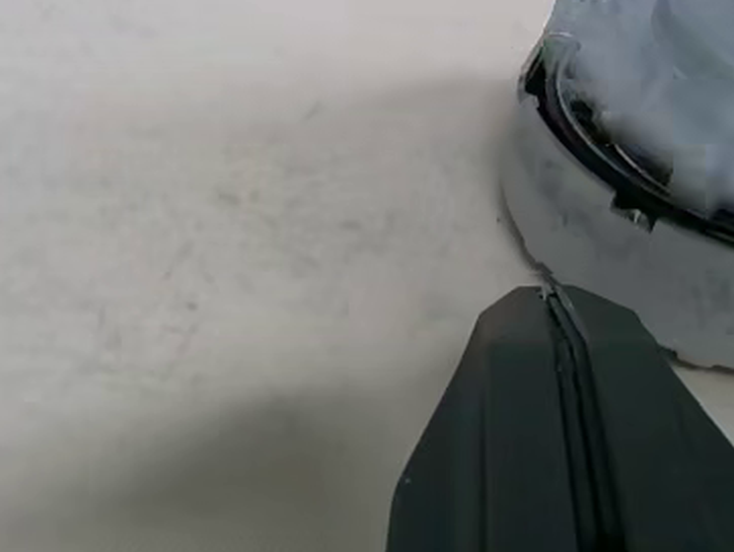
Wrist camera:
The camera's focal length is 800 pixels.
(1) Please tell me the depth of the point at (x=106, y=441) as seen from the camera. Use centimeters.
Solution: The scene depth at the point at (x=106, y=441) is 12 cm.
(2) How far would I have to move to get from the point at (x=161, y=108) to the motor housing near (x=720, y=305) in a straight line (centimeters)?
Solution: The point at (x=161, y=108) and the motor housing near (x=720, y=305) sit about 12 cm from each other.
(3) Quick one: depth of the point at (x=556, y=74) (centimeters)?
Solution: From where the picture was taken, the point at (x=556, y=74) is about 13 cm away.
(4) how much further is the point at (x=453, y=102) than the point at (x=599, y=104) from the cam
Use centimeters.
Solution: Along the optical axis, the point at (x=453, y=102) is offset behind the point at (x=599, y=104) by 6 cm.
(5) Distance between the point at (x=599, y=104) and the point at (x=556, y=74) please
Use centimeters.
Solution: The point at (x=599, y=104) and the point at (x=556, y=74) are 1 cm apart.
(6) Taking the motor housing near (x=720, y=305) as the reference, how far behind it is the point at (x=102, y=244) in depth (centimeters)?
Solution: Behind the motor housing near (x=720, y=305), at a greater camera distance, sits the point at (x=102, y=244), by 3 cm.
(7) How far from the camera would you say the point at (x=96, y=486) is (centimeters)?
Solution: In this image, the depth of the point at (x=96, y=486) is roughly 11 cm.
